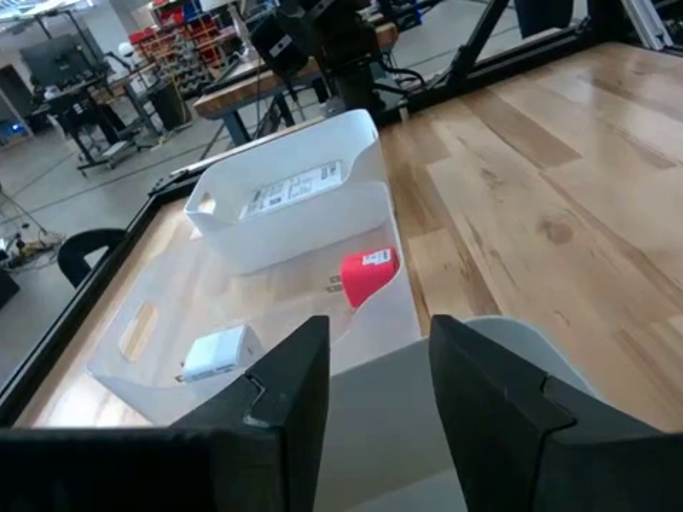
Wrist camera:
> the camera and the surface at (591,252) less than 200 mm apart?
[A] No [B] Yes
A
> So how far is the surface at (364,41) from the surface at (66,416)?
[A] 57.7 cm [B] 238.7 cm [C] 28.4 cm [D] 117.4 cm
A
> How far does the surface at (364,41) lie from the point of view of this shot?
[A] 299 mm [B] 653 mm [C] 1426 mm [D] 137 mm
B
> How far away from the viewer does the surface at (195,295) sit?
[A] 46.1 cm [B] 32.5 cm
A
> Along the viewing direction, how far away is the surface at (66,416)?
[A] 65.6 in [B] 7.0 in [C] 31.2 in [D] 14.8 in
D
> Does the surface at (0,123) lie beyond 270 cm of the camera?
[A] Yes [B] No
A
